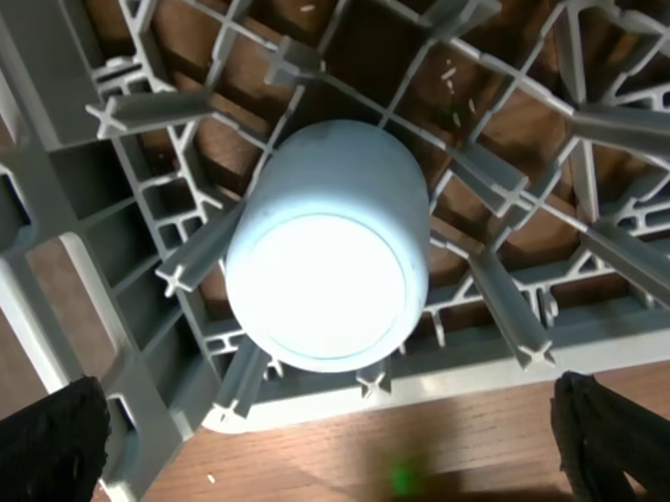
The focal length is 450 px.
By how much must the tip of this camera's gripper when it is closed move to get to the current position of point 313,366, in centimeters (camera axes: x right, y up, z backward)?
(-0.3, 0.1, -3.8)

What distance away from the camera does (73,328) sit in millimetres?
262

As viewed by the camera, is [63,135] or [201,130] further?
[201,130]

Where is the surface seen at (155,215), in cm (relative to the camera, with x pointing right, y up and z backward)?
(-8.9, 1.8, -22.1)

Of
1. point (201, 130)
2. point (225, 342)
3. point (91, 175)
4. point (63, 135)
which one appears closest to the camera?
point (63, 135)

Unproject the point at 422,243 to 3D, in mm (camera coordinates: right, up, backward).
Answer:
(24, 2, -126)

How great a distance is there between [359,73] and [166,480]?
0.287 meters

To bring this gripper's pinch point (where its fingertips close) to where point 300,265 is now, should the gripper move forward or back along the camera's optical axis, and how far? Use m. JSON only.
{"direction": "forward", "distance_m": 0.026}

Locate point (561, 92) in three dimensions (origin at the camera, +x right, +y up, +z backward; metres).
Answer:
(0.099, 0.069, -0.199)

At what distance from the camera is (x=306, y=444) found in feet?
0.934

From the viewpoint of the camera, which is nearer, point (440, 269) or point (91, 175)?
point (91, 175)

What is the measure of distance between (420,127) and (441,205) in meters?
0.048

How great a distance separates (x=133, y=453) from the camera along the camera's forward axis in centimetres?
18.0

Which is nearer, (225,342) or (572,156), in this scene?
(572,156)

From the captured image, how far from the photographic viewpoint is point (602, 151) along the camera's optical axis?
209mm

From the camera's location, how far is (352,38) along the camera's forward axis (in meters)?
0.200

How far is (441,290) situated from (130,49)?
191 millimetres

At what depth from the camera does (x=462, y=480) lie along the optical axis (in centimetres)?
28.6

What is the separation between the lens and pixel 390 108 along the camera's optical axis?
0.611ft

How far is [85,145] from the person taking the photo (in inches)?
7.62

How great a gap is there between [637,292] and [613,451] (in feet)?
0.605

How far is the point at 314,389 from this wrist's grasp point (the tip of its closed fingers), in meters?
0.146

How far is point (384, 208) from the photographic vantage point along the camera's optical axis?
0.117m

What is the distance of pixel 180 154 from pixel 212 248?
6.8 cm

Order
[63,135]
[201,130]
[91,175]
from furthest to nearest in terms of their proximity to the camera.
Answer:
1. [201,130]
2. [91,175]
3. [63,135]

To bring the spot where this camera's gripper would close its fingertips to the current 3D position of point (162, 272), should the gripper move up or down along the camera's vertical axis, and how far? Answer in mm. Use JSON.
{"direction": "up", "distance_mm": 27}

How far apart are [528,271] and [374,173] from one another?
13.4cm
